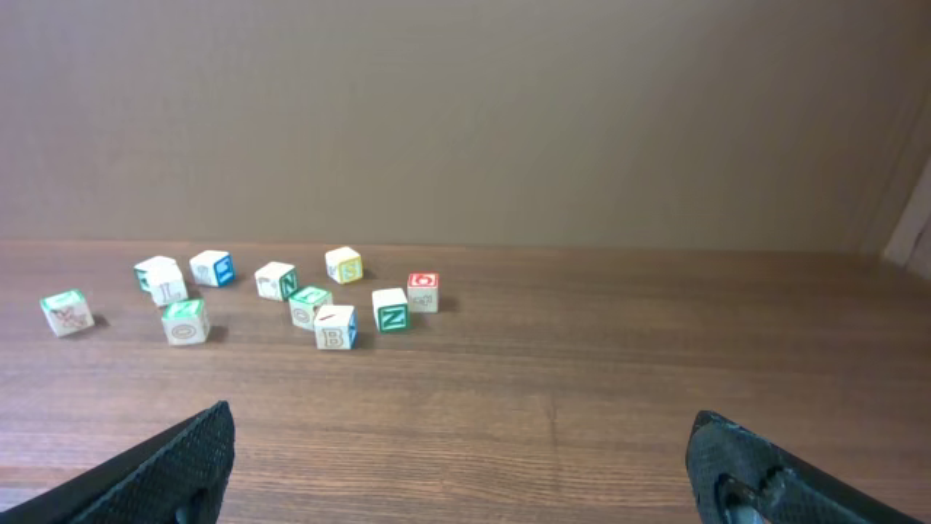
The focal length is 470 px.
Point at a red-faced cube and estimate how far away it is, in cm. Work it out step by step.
Position in the image: (425, 281)
Edges: (423, 274), (423, 312)
Size in the image = 312 - 274 = 38 px
Physical size ≈ 3.8 cm
Depth = focal length * physical size / size in the image = 470 * 3.8 / 38 = 47.0 cm
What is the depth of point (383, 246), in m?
0.63
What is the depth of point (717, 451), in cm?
8.4
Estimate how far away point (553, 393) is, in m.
0.38
